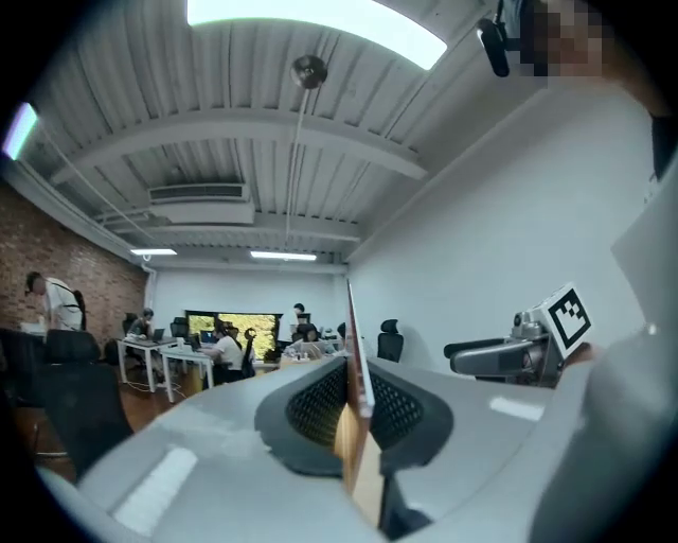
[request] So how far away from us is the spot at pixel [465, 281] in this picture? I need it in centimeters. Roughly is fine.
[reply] 119 cm
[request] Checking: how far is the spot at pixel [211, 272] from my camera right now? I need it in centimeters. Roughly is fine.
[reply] 341 cm
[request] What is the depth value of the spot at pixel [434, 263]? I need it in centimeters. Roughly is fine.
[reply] 152 cm
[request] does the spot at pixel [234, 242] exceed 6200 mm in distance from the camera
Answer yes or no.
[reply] no
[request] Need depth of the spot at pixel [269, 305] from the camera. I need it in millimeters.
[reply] 3844 mm
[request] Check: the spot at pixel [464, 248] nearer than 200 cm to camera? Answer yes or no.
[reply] yes
